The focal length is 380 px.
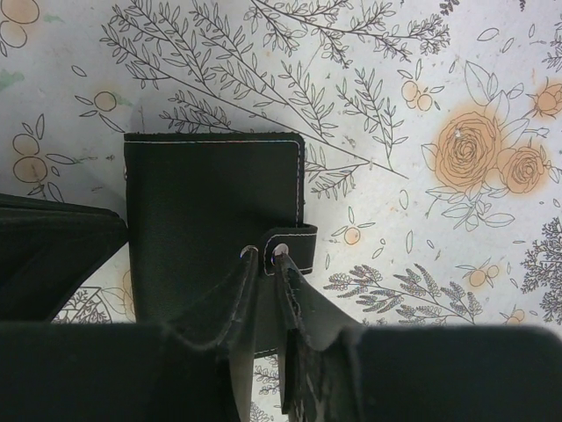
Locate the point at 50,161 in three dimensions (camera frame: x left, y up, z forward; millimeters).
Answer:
(96, 21, 154)

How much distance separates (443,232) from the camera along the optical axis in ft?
0.704

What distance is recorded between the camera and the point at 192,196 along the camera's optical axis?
0.153 m

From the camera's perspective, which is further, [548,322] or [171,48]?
[548,322]

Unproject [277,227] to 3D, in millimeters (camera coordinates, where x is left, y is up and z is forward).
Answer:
(2, -7, 164)

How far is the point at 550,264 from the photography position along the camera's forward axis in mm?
242

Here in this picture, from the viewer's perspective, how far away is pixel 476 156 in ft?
0.683

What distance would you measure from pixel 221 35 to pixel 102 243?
99 millimetres

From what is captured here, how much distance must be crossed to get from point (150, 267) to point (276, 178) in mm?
65

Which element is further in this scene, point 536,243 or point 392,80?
point 536,243

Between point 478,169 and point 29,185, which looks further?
point 478,169

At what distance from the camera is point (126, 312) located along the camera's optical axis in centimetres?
17.7

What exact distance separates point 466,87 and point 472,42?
0.070ft

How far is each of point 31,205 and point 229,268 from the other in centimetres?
7.9

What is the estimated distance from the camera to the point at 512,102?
20.6 centimetres

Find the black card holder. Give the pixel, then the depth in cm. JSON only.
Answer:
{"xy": [209, 212], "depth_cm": 15.6}

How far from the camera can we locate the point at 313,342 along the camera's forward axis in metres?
0.066

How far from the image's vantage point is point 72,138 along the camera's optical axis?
154 mm
